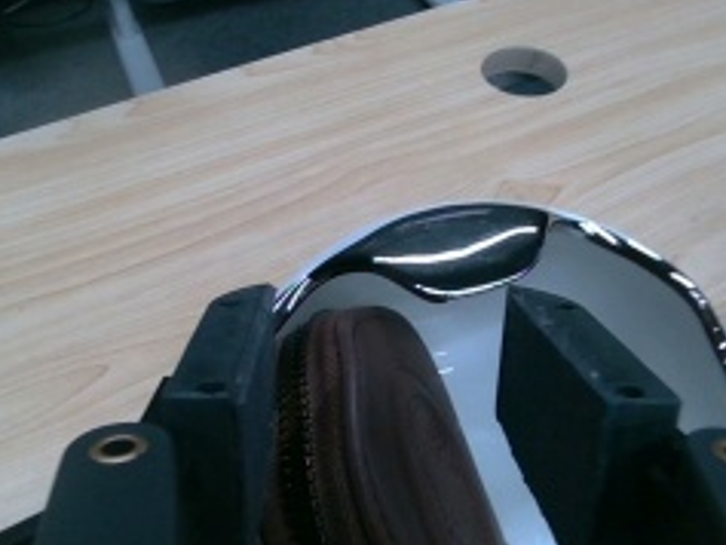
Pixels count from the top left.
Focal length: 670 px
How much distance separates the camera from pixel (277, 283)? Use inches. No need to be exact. 12 in
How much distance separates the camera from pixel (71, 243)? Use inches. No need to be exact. 12 in
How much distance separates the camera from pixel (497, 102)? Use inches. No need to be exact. 15 in
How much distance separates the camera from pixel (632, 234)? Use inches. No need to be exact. 13 in
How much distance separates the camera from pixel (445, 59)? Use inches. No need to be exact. 16 in
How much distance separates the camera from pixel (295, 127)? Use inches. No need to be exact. 15 in
